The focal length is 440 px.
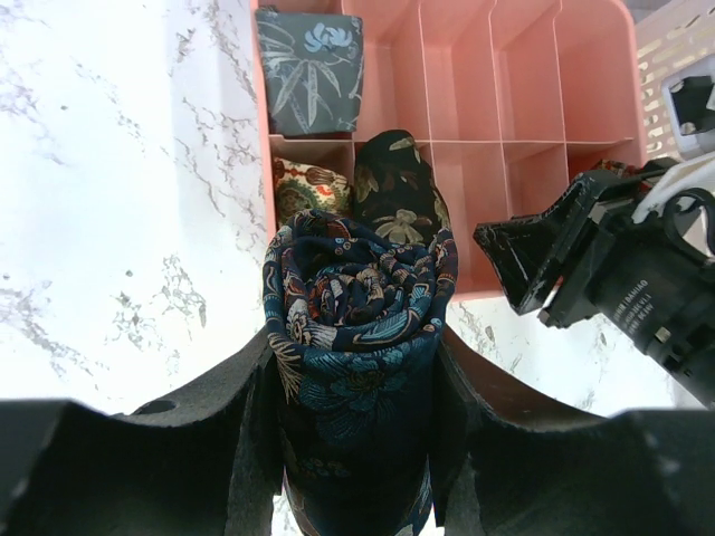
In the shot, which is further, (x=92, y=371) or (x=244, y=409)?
(x=92, y=371)

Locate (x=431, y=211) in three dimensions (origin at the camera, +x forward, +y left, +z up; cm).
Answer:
(27.5, -4.2, 3.6)

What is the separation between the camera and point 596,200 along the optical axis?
216 millimetres

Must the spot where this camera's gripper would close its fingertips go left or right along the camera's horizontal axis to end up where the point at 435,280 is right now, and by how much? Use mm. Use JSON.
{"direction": "right", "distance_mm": 21}

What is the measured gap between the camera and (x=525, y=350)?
0.413 m

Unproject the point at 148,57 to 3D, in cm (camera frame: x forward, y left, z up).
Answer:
(33.5, 16.7, 16.4)

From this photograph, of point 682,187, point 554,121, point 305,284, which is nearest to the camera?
point 305,284

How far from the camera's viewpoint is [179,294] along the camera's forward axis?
0.335 meters

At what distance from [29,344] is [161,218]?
12.7 centimetres

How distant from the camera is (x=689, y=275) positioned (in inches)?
8.19

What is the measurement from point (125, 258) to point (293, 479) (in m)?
0.270

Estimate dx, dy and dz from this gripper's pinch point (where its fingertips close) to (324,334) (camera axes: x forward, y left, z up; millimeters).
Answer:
(-46, 8, 3)

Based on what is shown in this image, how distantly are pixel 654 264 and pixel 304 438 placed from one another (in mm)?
199

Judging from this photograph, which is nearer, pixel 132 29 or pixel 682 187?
pixel 682 187

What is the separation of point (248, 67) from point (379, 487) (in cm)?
34.2

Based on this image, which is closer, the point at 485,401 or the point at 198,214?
the point at 485,401

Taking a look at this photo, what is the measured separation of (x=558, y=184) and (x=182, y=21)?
0.332 m

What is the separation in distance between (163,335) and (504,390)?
30.7cm

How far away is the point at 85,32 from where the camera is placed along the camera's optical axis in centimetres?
32.5

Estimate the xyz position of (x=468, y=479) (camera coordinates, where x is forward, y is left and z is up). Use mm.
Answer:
(82, -20, -39)

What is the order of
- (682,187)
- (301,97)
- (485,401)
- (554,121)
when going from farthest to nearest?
(554,121) > (301,97) > (682,187) > (485,401)

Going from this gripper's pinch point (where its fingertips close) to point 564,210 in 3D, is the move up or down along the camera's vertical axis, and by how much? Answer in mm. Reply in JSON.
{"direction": "up", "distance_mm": 51}

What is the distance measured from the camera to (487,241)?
0.313 metres

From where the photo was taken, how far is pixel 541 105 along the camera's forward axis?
0.381 meters

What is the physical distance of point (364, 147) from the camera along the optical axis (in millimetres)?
287

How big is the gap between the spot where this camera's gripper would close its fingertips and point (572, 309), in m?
0.157

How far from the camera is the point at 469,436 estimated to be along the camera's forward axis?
81 mm
